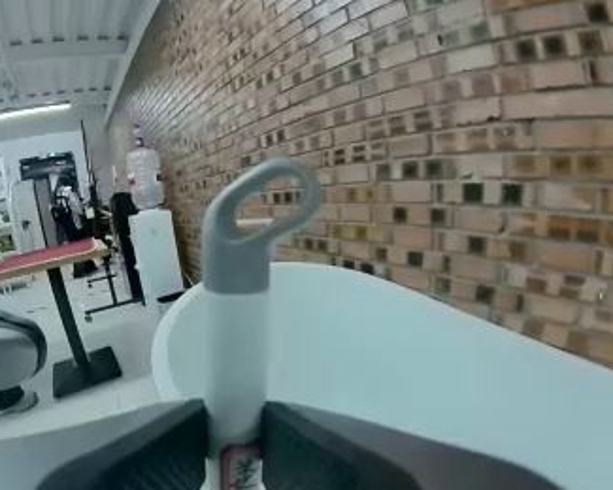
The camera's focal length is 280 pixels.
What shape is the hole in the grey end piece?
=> The hole is an elongated oval.
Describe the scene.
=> A gripper holds a white rod with a grey looped end in front of a large, smooth white tub. A patterned wall runs along the right side. On the left, a bright room has a table, a water dispenser with a big bottle on top, and other equipment further back.
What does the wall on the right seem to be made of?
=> Brick
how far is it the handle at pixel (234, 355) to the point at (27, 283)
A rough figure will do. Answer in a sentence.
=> My estimate is 493 cm.
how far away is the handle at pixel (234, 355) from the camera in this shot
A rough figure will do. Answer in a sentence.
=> The handle at pixel (234, 355) sits about 9 cm away.
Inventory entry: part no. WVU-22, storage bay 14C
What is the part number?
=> The part number is WVU-22.
